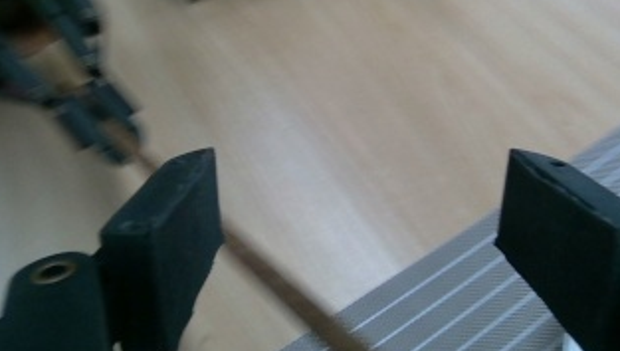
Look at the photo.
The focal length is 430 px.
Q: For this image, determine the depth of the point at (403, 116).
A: 30 centimeters.
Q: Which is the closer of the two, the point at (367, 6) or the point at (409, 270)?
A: The nearer one is the point at (409, 270).
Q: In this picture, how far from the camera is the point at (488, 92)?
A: It's roughly 32 centimeters from the lens.
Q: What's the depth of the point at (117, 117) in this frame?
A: Estimated at 20 centimeters.
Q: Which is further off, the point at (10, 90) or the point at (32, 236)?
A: The point at (32, 236), I'd say.
